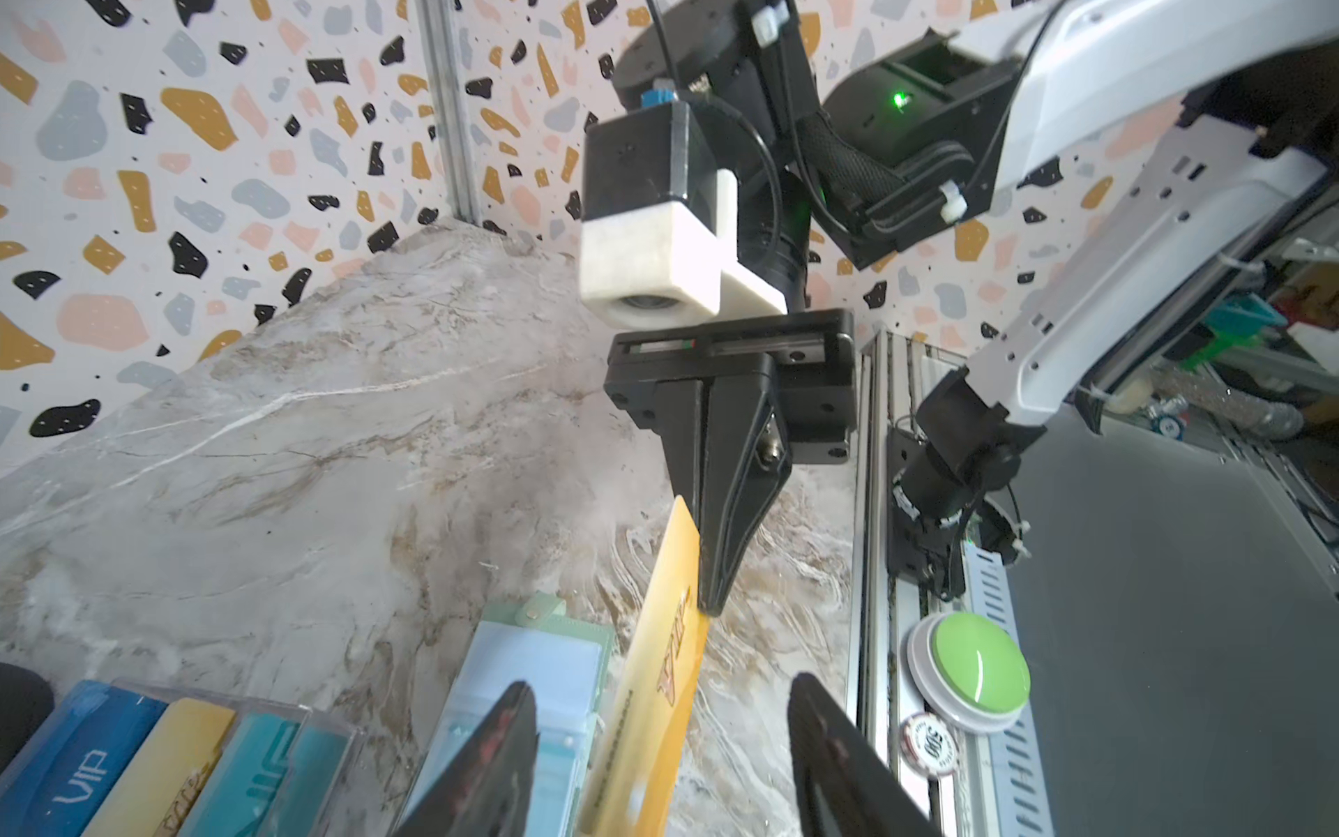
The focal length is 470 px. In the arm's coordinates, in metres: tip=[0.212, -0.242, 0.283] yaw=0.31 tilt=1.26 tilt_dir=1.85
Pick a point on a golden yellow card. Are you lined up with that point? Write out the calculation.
Golden yellow card: pixel (630, 786)
Spot straight below the gripper: (638, 769)
Gap right in the image ~ -0.002 m
Gap up in the image ~ -0.003 m
Image right, in the arm's axes = (cos(yaw), sin(yaw)) = (cos(0.31), sin(0.31)) = (0.952, 0.305)
Image up, in the arm's axes = (-sin(yaw), cos(yaw)) = (-0.305, 0.952)
Move = gap right * image right + gap up * image up = -0.002 * (0.952, 0.305) + (-0.003) * (-0.305, 0.952) = (-0.001, -0.003) m
New position = tip + move = (0.212, -0.242) + (-0.001, -0.003) = (0.211, -0.245) m
Length of the move = sqrt((-0.001)**2 + (-0.003)**2) = 0.003 m
Lined up (within 0.02 m)? 0.003 < 0.02, so yes
